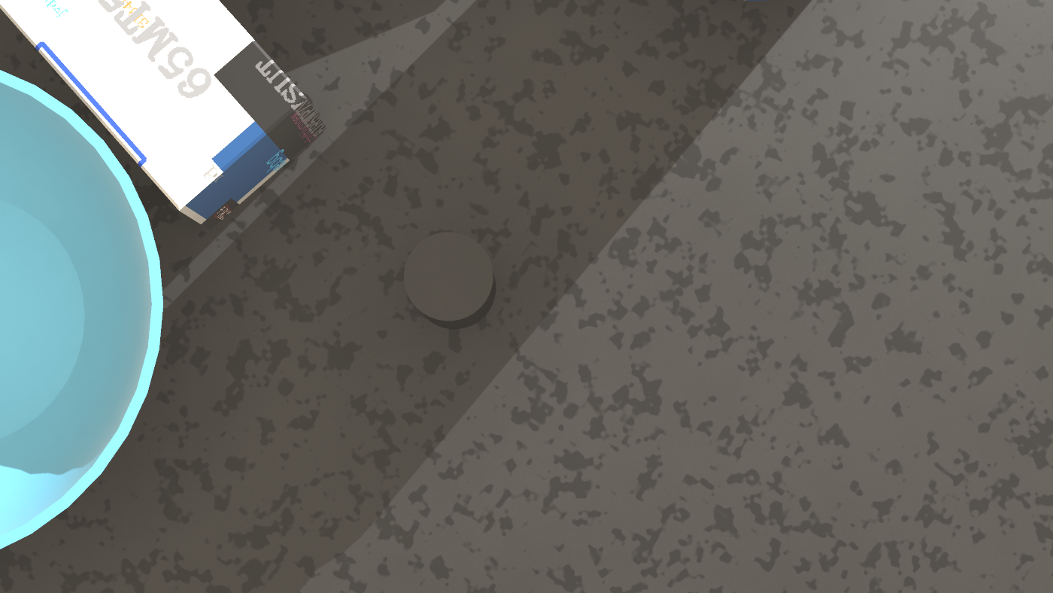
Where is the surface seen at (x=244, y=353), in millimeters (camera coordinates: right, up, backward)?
(-82, -16, -417)

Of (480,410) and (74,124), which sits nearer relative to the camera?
(74,124)

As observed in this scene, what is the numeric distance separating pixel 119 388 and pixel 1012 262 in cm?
25.6

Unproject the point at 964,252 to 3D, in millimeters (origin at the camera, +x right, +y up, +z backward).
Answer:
(127, 13, -419)

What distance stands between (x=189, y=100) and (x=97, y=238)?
0.052 meters

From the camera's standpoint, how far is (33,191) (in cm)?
41.2

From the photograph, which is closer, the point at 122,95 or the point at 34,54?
the point at 122,95

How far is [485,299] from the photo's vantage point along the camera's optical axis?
15.21 inches

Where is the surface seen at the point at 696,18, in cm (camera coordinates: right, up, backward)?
(5.0, 8.2, -42.6)

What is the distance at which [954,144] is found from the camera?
0.422 metres

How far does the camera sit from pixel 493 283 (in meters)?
0.389

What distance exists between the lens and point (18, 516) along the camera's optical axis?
0.381m

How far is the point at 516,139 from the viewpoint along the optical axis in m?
0.423

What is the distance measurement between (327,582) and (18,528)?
3.41 inches

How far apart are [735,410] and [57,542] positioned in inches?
7.78

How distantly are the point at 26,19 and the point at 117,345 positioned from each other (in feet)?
0.300

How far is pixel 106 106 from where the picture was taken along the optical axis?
384 millimetres

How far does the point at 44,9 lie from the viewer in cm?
38.7

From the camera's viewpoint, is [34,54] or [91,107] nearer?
[91,107]

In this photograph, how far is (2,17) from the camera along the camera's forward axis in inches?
16.79

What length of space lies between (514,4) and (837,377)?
144 millimetres
